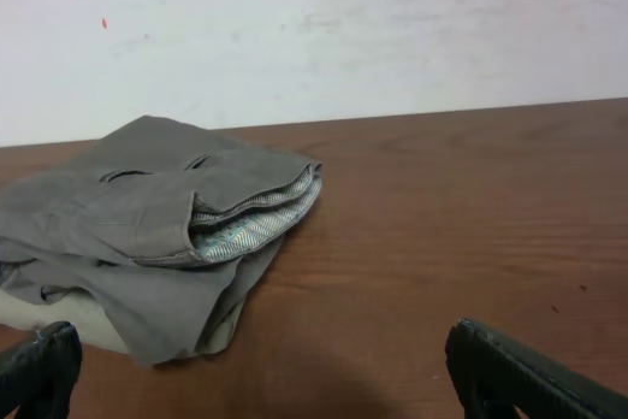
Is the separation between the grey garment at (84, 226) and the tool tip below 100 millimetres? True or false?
False.
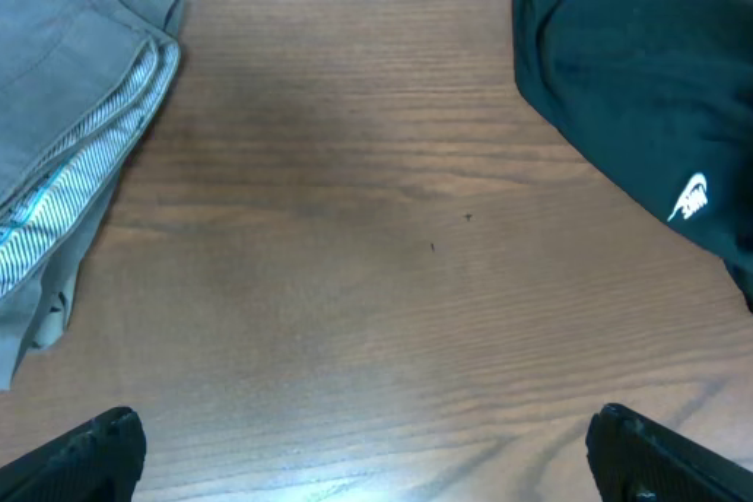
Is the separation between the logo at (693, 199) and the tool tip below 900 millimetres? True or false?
True.
